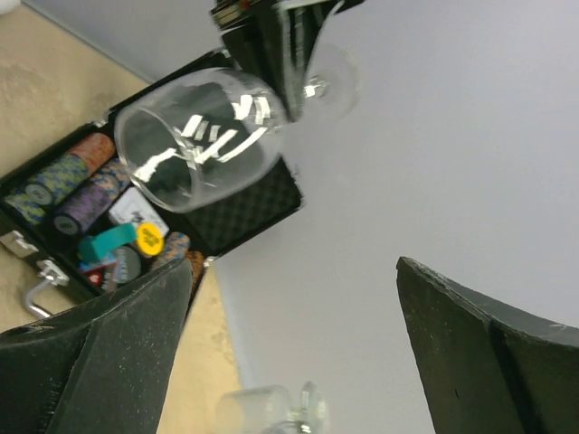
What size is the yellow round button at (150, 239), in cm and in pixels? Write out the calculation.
Physical span: about 4.9 cm
Edges: (150, 223), (150, 255)
Apparent span = 255 - 223 = 32 px
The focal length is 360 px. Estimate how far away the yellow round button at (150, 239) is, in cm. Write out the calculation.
Depth = focal length * physical span / apparent span = 360 * 4.9 / 32 = 55.1 cm
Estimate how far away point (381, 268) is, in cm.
65.8
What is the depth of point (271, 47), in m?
0.253
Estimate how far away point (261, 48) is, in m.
0.269
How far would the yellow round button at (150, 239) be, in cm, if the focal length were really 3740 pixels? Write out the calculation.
Depth = focal length * physical span / apparent span = 3740 * 4.9 / 32 = 572.7 cm
